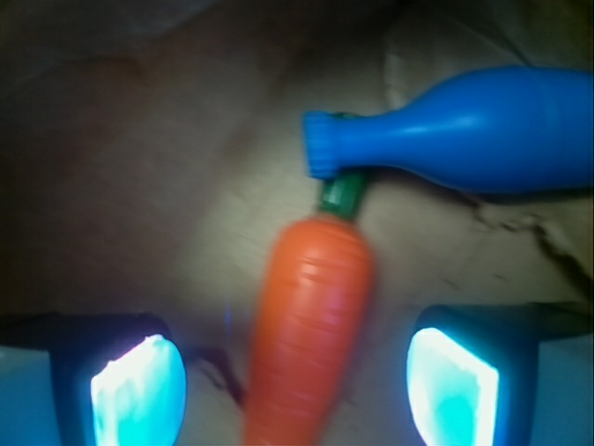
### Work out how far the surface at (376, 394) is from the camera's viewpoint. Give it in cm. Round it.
approximately 9 centimeters

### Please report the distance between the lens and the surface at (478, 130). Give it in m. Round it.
approximately 0.07 meters

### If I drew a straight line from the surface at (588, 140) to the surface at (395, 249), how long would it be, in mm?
approximately 58 millimeters

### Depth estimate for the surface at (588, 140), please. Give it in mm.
approximately 67 millimeters

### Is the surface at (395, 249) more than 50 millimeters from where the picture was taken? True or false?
true

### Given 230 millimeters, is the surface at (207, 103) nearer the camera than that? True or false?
true

